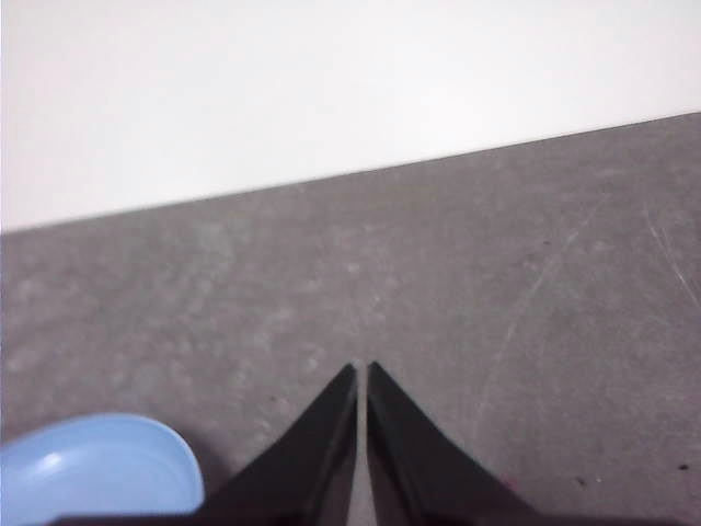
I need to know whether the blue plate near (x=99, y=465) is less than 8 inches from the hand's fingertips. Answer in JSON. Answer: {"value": false}
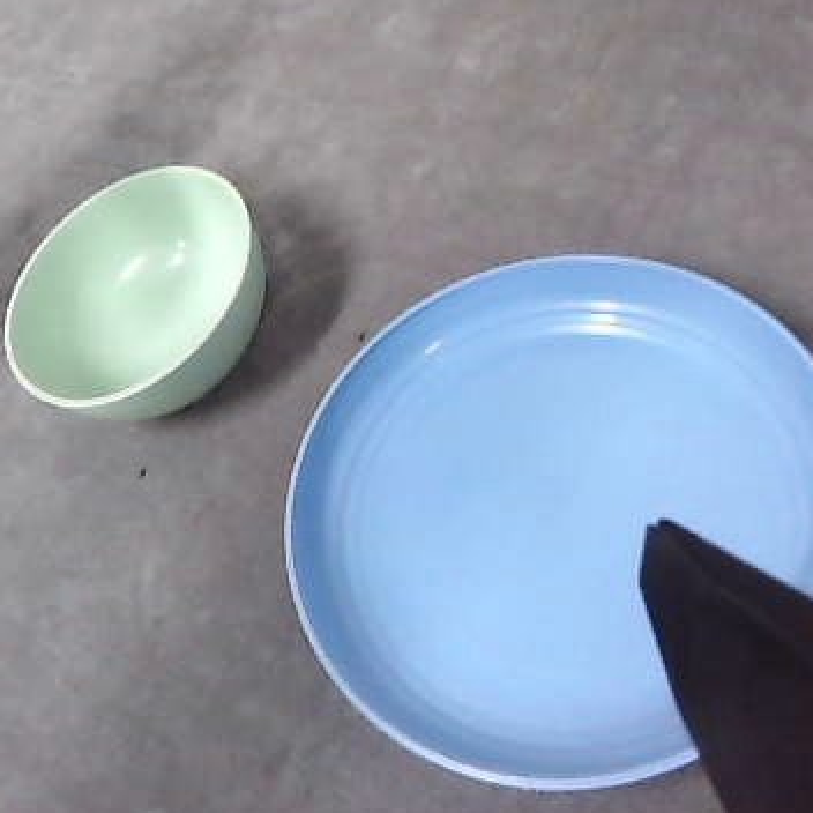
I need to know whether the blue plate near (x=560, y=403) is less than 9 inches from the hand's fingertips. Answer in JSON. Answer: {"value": false}
